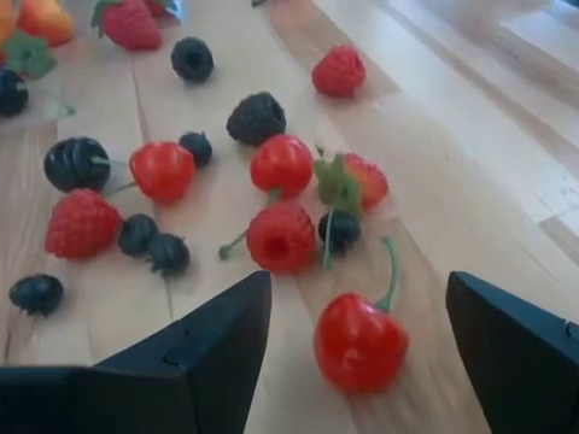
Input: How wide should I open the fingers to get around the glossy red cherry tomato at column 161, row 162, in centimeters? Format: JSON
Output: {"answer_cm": 2}
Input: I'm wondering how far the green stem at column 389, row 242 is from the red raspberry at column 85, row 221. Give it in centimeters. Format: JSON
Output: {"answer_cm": 11}
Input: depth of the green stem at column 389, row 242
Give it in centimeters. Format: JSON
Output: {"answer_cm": 14}
